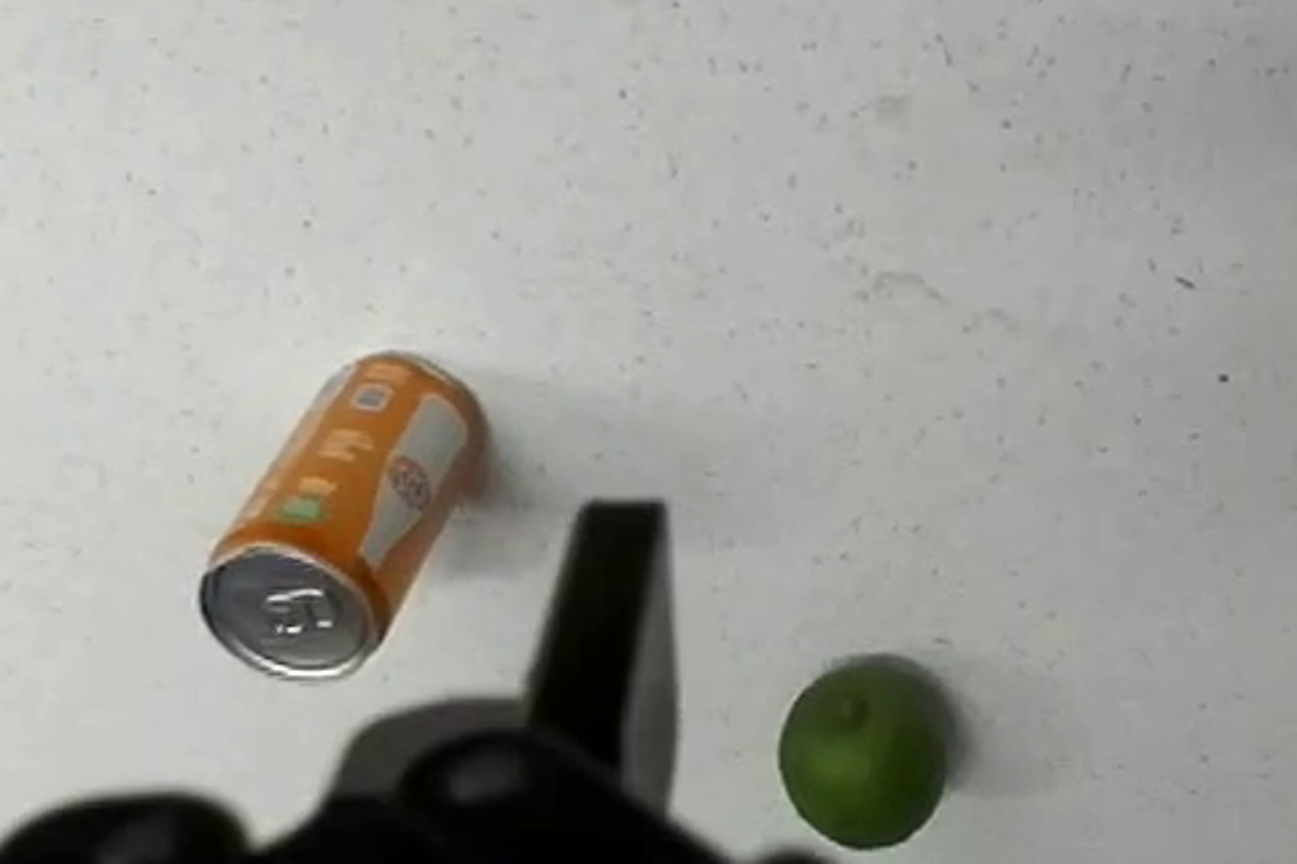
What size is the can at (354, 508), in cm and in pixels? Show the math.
Real size ≈ 11.3 cm
Endpoints: (251, 664), (445, 372)
Size in the image = √((445 − 251)² + (664 − 372)²) = 351 px
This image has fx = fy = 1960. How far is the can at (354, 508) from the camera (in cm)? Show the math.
Depth = focal length × real size / size in the image = 1960 × 11.3 / 351 = 63.1 cm
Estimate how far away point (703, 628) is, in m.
0.70
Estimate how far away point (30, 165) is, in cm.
63.8
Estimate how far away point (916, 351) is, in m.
0.63
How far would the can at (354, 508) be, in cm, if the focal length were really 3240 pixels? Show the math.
Depth = focal length × real size / size in the image = 3240 × 11.3 / 351 = 104.3 cm
